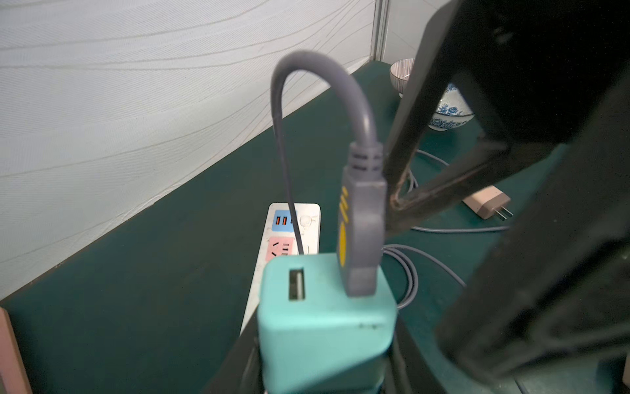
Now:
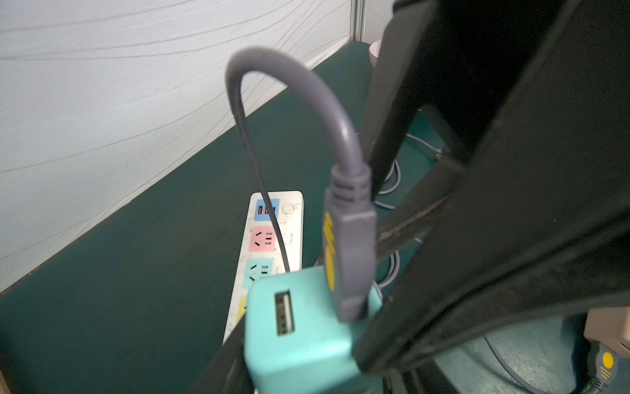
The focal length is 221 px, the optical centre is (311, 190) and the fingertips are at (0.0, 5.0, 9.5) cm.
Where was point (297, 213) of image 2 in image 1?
[314, 226]
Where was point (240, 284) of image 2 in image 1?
[255, 293]
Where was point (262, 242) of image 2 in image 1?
[278, 252]
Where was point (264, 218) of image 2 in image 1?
[281, 229]
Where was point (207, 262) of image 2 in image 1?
[223, 268]
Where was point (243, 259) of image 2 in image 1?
[260, 268]
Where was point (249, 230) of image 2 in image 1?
[267, 240]
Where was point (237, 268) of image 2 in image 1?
[253, 277]
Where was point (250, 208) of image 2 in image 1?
[268, 218]
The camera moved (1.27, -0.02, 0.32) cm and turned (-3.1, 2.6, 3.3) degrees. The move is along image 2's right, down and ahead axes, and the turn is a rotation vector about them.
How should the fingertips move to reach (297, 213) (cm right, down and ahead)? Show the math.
Same point in image 1: (314, 226)
Lens distortion: small
Corrected for the turn = (314, 226) rotated by (3.1, -2.6, -3.3) degrees = (306, 214)
Shift in x = 306 − 297 = 9 px, too small to triangulate
Depth ≈ 31.3 cm
Right of the camera ≈ -2.0 cm
Down from the camera ≈ 3.1 cm
From the fingertips = (right, down, depth) − fingertips = (-2.0, 3.1, 31.3) − (0.0, 5.0, 9.5) = (-2.0, -1.9, 21.8) cm
Between the fingers? no
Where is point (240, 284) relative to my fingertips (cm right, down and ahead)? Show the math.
Same point in image 1: (255, 293)
Lens distortion: small
Corrected for the turn = (255, 293) rotated by (3.1, -2.6, -3.3) degrees = (251, 283)
Shift in x = 251 − 240 = 11 px
Pixels from centre = 251 − 311 = -60 px
Depth = (focal length × move right − pixels from centre × move ahead) ÷ shift = (221 × 1.27 − (-60) × 0.32) ÷ 11 = (280.67 − (-19.2)) ÷ 11 = 299.87 ÷ 11 = 27.3 cm
Right of the camera ≈ -8.8 cm
Down from the camera ≈ 10.9 cm
From the fingertips = (right, down, depth) − fingertips = (-8.8, 10.9, 27.3) − (0.0, 5.0, 9.5) = (-8.8, 5.9, 17.8) cm
Between the fingers? no
